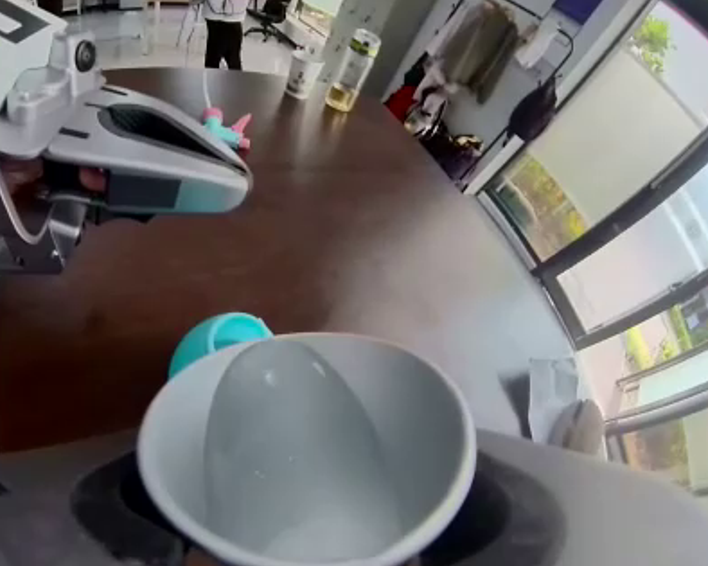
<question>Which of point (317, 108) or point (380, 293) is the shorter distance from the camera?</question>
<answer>point (380, 293)</answer>
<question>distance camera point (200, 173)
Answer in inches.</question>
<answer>3.9 inches</answer>
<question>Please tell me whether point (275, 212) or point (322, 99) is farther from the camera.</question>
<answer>point (322, 99)</answer>
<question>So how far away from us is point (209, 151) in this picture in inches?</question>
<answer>4.5 inches</answer>
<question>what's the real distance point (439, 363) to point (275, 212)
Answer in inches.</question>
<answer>11.0 inches</answer>
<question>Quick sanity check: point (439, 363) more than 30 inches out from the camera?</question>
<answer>no</answer>
